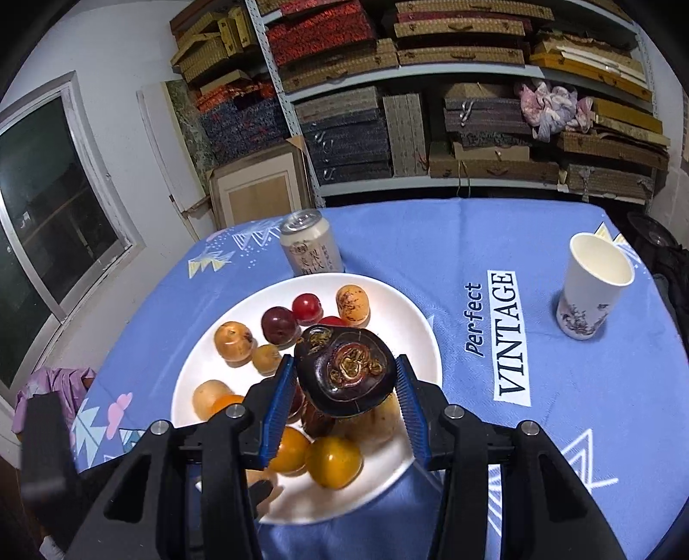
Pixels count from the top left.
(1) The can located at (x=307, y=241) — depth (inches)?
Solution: 11.5in
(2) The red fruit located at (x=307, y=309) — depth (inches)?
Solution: 10.8in
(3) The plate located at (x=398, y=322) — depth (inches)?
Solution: 9.4in
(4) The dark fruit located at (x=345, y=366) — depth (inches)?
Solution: 4.2in
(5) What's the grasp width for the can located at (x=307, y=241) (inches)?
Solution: 2.3in
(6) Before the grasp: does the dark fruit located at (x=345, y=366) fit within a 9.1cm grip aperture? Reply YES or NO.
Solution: YES
